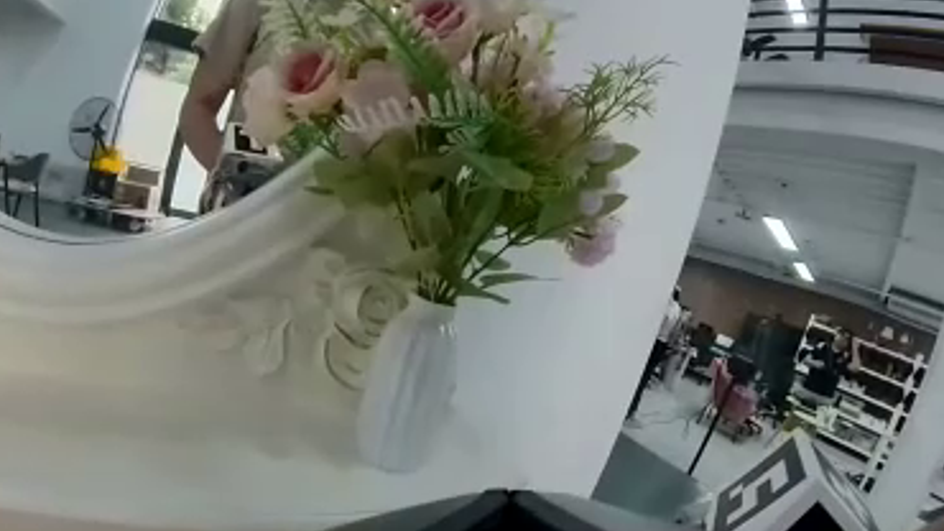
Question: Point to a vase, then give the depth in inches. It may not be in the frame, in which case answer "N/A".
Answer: (404, 386), 9.4in

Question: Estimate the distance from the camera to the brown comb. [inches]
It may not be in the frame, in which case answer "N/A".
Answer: N/A

